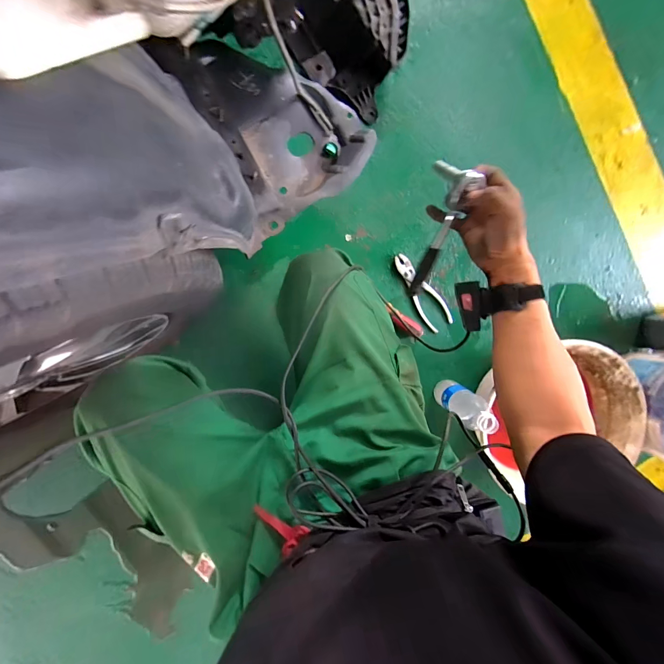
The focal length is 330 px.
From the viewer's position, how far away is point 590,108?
741mm

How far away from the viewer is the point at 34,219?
0.16 m

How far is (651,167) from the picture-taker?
74.4cm

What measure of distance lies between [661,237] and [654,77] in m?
0.40

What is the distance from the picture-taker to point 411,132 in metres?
0.72

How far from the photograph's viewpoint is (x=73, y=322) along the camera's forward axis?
26.5 centimetres

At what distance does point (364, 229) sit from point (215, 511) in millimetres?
594

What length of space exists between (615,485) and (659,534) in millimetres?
58

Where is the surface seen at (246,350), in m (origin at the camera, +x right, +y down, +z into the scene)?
(-0.190, 0.041, 0.727)

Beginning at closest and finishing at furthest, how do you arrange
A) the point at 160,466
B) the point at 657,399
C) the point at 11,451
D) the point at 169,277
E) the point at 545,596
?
the point at 545,596, the point at 169,277, the point at 160,466, the point at 657,399, the point at 11,451

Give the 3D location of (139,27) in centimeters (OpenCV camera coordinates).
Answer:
(-8.1, -12.9, 13.9)

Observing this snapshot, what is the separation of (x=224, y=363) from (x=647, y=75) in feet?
4.21

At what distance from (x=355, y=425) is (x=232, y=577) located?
0.787 ft

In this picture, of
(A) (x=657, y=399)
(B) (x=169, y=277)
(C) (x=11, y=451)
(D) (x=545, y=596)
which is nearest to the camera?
(D) (x=545, y=596)

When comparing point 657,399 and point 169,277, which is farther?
point 657,399

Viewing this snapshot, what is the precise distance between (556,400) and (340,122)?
1.721 feet

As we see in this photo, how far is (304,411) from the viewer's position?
46.1cm

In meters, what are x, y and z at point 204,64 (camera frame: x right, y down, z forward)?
(-0.193, -0.405, 0.496)

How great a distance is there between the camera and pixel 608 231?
2.510 feet

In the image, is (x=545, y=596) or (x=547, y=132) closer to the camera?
(x=545, y=596)

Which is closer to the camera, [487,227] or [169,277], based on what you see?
[169,277]

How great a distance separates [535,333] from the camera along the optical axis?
386 mm

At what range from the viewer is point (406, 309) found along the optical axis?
74.3 cm
